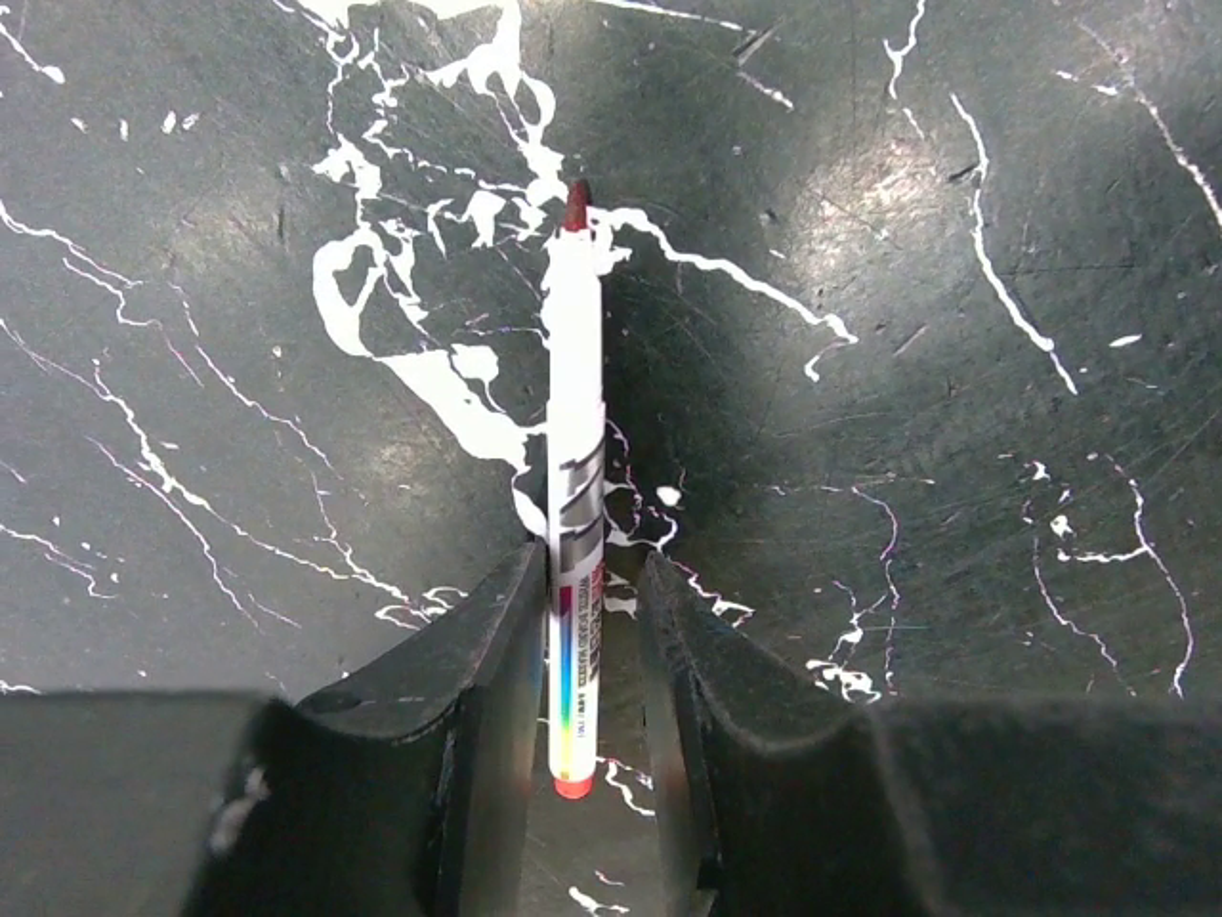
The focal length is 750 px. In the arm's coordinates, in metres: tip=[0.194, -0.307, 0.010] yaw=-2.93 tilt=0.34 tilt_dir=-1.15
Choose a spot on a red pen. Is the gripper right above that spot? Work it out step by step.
Red pen: at (575, 363)
Spot straight below the gripper: (588, 558)
Offset right in the image ≈ -0.001 m
Offset up in the image ≈ 0.043 m
Image right, in the arm's axes = (cos(yaw), sin(yaw)) = (cos(-2.93), sin(-2.93)) = (-0.978, -0.210)
Image up, in the arm's axes = (-sin(yaw), cos(yaw)) = (0.210, -0.978)
Move = offset right · image right + offset up · image up = -0.001 · (-0.978, -0.210) + 0.043 · (0.210, -0.978) = (0.010, -0.042) m
Target = tip + move = (0.194, -0.307) + (0.010, -0.042) = (0.204, -0.349) m
Distance to move = √(0.010² + (-0.042)²) = 0.043 m
Lined up (within 0.02 m)? 0.043 ≥ 0.02, so no
